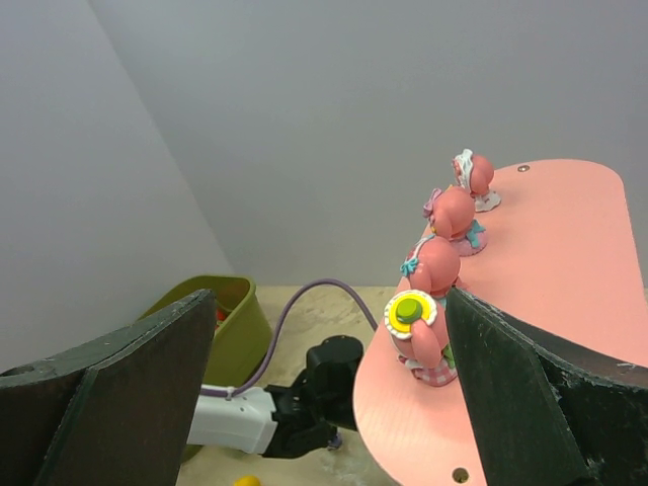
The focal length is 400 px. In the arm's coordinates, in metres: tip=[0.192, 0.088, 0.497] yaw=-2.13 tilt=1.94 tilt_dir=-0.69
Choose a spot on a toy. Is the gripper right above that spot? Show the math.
Toy: pixel (473, 169)
Going straight down, the gripper lands: below the picture
Offset right in the picture ~ 0.119 m
Offset up in the picture ~ 0.250 m
Picture right, in the arm's axes = (cos(yaw), sin(yaw)) = (cos(-2.13), sin(-2.13)) = (-0.531, -0.848)
Picture up, in the arm's axes = (-sin(yaw), cos(yaw)) = (0.848, -0.531)
Move = offset right * picture right + offset up * picture up = 0.119 * (-0.531, -0.848) + 0.250 * (0.848, -0.531) = (0.149, -0.234) m
Target = tip + move = (0.192, 0.088) + (0.149, -0.234) = (0.341, -0.146) m
Distance to move = sqrt(0.149**2 + (-0.234)**2) = 0.277 m
Lined up (within 0.02 m)? 0.277 >= 0.02, so no
